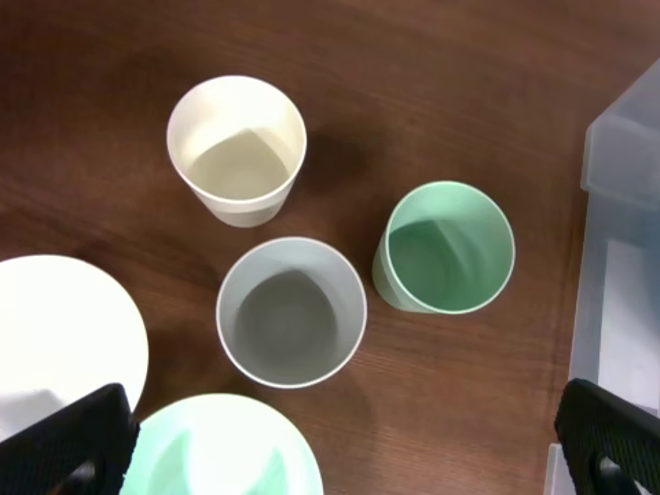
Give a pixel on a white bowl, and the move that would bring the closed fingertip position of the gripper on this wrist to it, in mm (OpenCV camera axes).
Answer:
[19, 363], offset (-194, 37, 186)

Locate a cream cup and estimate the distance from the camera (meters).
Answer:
[237,149], 0.321 meters

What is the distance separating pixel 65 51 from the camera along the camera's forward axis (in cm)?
34.6

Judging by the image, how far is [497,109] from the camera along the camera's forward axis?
0.379 metres

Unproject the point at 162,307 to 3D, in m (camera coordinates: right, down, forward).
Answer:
(-0.112, 0.040, 0.305)

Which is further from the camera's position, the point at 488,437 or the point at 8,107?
the point at 8,107

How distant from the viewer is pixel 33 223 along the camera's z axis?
1.018 ft

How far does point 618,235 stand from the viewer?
0.359 metres

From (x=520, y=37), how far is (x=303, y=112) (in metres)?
0.220

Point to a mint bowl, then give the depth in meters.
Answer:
(222,447), 0.283 meters

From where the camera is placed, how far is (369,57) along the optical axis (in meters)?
0.377

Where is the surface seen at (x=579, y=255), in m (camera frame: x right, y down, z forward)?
(0.203, 0.006, 0.352)

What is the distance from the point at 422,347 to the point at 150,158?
240 mm

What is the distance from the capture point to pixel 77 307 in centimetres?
28.5

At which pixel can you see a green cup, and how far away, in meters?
(446, 249), 0.321 meters

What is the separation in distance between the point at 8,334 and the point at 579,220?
0.418m

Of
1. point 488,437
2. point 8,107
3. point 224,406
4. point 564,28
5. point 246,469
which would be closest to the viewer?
point 224,406

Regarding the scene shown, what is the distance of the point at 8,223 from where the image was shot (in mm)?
308

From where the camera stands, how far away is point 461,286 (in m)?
0.303

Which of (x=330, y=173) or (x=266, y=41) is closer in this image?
(x=330, y=173)

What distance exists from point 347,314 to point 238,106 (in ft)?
0.469

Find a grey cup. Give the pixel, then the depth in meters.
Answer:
[292, 311], 0.310 meters
